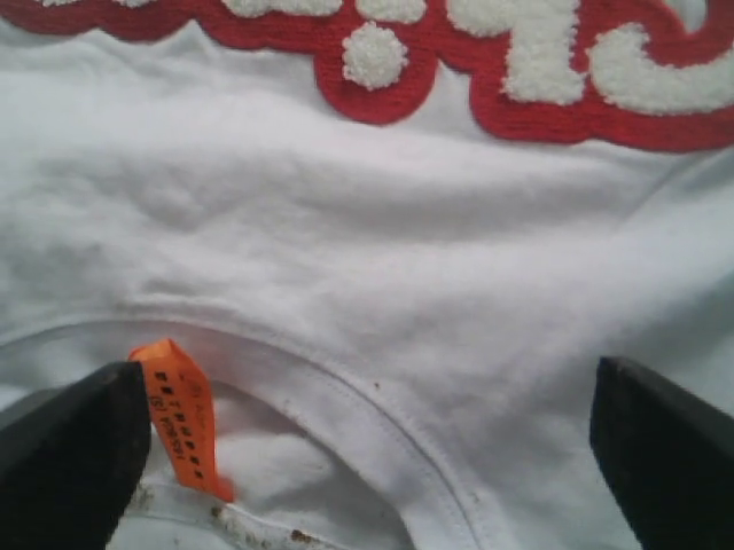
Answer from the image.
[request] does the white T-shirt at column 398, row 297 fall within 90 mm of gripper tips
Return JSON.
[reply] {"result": true}
